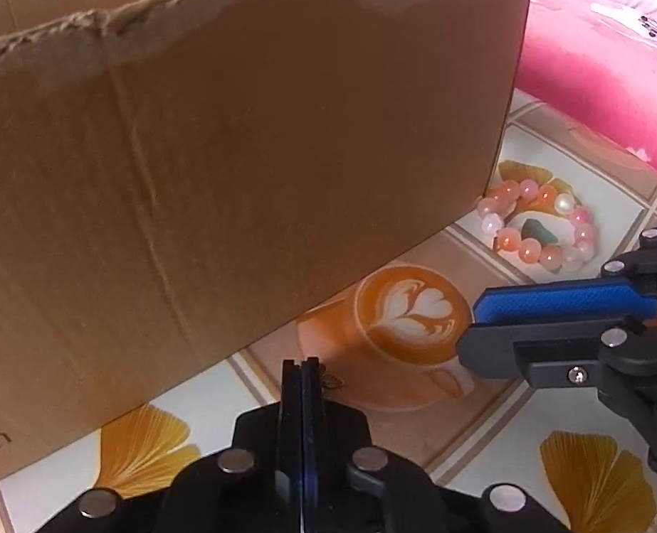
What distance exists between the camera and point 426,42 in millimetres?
100

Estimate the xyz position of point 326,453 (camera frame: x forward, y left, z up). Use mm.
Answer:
(83, 0, -38)

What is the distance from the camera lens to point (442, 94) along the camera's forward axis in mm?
118

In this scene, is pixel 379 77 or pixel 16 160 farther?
pixel 379 77

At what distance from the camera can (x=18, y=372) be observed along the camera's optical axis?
82mm

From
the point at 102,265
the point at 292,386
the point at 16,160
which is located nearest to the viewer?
the point at 16,160

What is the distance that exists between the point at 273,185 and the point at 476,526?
0.084 metres

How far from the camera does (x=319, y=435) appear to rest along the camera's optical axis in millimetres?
87

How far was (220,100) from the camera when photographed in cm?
7.6

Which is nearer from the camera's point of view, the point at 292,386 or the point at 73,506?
the point at 73,506

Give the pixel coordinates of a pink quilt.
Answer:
(648,74)

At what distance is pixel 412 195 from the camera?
142 mm

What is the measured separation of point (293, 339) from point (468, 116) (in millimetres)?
93

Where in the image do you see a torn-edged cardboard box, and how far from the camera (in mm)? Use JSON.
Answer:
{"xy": [149, 182], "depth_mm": 78}

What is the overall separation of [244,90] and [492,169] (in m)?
0.126

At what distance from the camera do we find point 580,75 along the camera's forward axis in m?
0.275

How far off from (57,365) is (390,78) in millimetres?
109

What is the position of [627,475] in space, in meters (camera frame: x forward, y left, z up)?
(0.101, -0.095, -0.064)

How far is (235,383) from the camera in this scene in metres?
0.129
